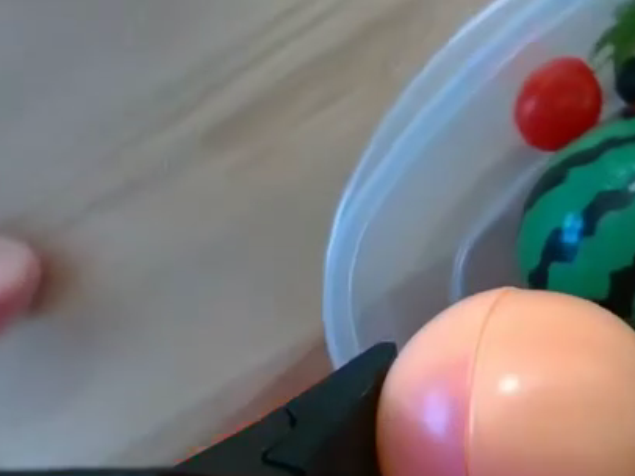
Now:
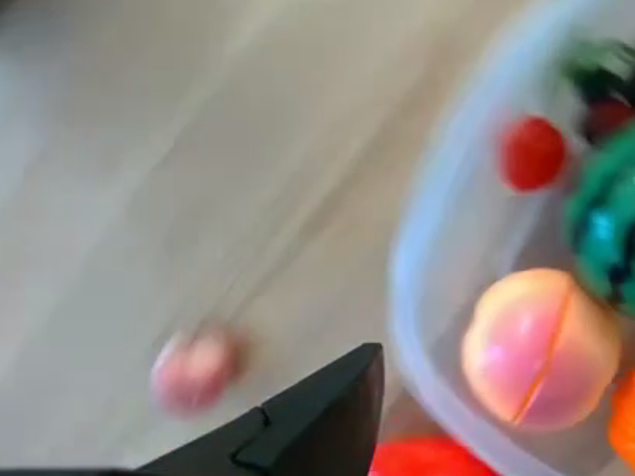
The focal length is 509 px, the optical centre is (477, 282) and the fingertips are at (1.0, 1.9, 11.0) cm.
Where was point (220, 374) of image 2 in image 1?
[12, 301]
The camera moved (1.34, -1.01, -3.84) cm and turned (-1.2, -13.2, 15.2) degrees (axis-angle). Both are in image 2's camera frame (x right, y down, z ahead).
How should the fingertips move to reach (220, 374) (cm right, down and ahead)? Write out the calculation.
In image 1: (12, 301)
Lens distortion: too large to triangulate
Estimated depth ~ 21.5 cm
Right of the camera = (x - centre x) * depth / focal length = (220 - 477) * 21.5 / 509 = -10.9 cm
Down from the camera = (y - centre y) * depth / focal length = (374 - 282) * 21.5 / 509 = 3.9 cm
From the fingertips = (right, down, depth) - fingertips = (-10.9, 3.9, 21.5) - (1.0, 1.9, 11.0) = (-11.9, 2.0, 10.5) cm
Between the fingers? no
